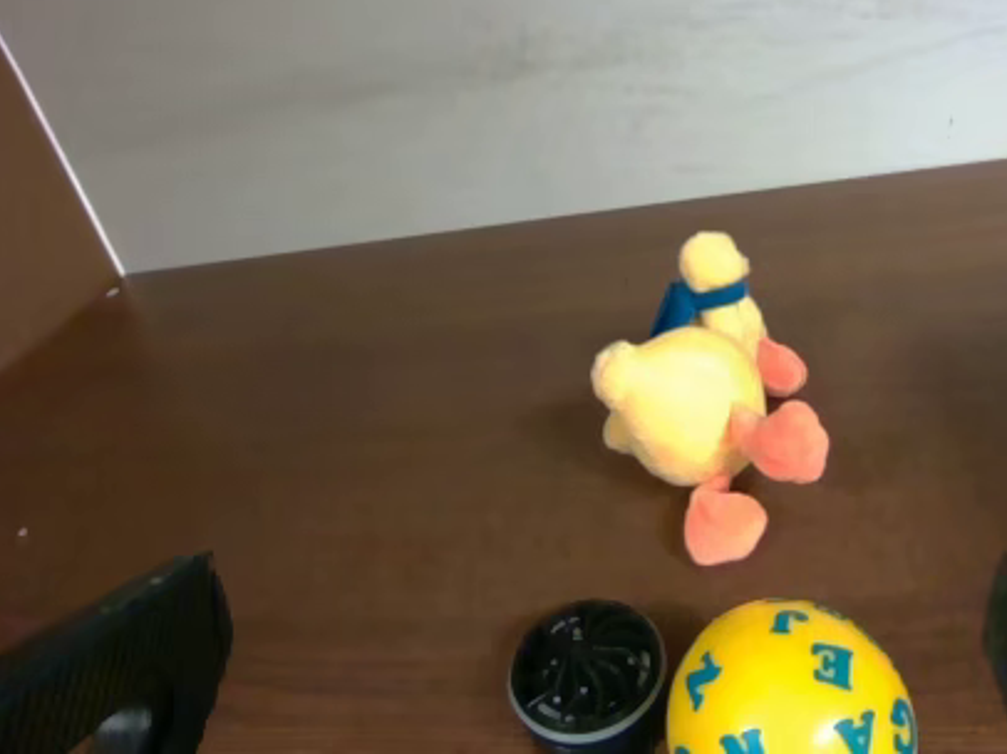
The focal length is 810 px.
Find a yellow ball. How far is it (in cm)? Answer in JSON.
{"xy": [789, 688], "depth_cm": 20.8}
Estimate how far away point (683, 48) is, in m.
0.576
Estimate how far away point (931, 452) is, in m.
0.344
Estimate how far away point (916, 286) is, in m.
0.460
